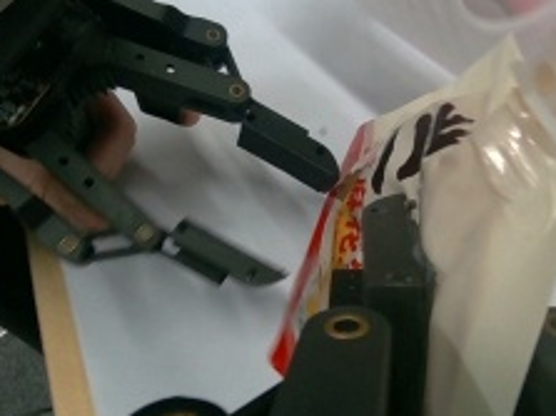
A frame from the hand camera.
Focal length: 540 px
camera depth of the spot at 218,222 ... 9.9 inches
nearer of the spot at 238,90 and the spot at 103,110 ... the spot at 238,90
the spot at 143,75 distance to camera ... 7.9 inches
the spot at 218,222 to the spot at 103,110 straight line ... 2.8 inches
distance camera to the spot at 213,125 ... 11.4 inches
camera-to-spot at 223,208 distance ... 10.0 inches
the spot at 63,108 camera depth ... 7.9 inches
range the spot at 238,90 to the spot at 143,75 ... 1.3 inches
